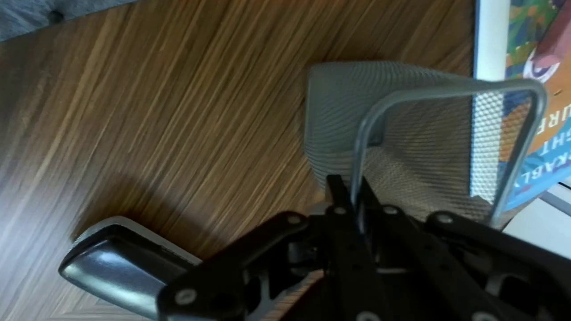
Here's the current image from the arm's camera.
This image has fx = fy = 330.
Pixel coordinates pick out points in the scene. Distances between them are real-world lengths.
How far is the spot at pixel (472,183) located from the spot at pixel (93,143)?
Roughly 23.9 centimeters.

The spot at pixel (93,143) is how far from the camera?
Roughly 20.8 centimeters.

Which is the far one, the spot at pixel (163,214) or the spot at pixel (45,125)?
The spot at pixel (163,214).

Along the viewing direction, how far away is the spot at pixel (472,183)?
Roughly 20.2 centimeters.

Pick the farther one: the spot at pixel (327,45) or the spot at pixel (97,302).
The spot at pixel (97,302).

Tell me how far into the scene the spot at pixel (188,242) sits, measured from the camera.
Roughly 27.4 centimeters.

